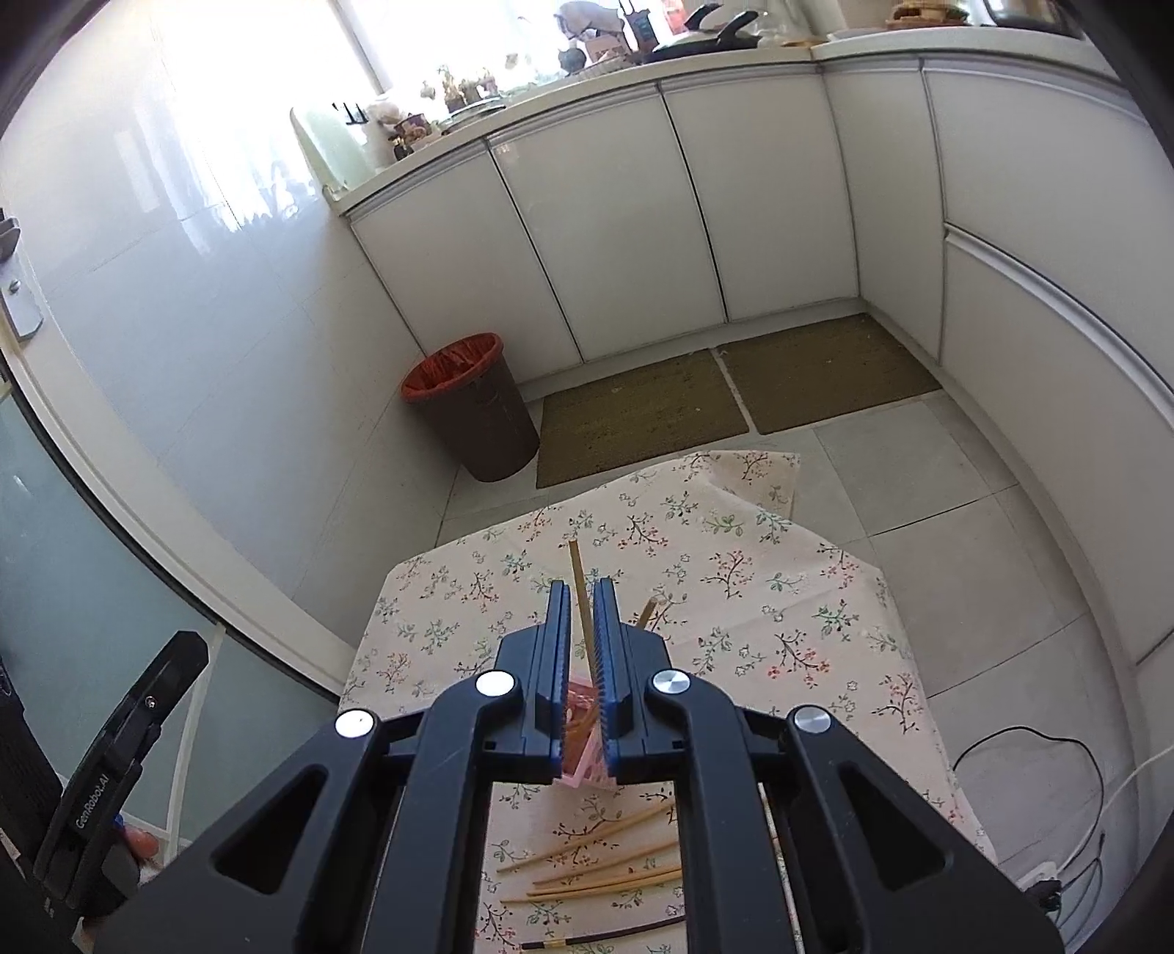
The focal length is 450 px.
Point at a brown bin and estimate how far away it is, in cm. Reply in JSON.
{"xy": [462, 389], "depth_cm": 91.8}
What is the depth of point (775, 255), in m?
0.950
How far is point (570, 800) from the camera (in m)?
0.322
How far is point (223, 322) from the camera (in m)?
0.528
